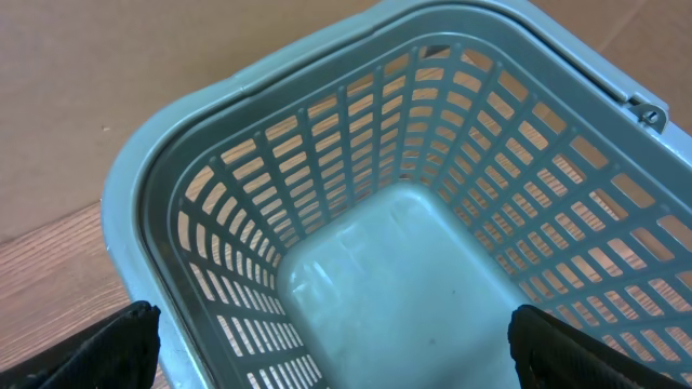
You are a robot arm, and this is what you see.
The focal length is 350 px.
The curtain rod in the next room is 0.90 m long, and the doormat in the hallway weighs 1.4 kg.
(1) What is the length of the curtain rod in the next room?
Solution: 0.90 m
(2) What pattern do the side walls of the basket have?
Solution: They have a grid of rows of small, roughly rectangular holes.
(3) How far does the TCP still need to travel forward to reach the level of the grey plastic basket at x=216, y=215? Measure in m.
Solution: 0.146
(4) which way to nudge the arm for the grey plastic basket at x=216, y=215, left or right
Solution: left
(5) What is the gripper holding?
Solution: Nothing
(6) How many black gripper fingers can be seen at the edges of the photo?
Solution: Two
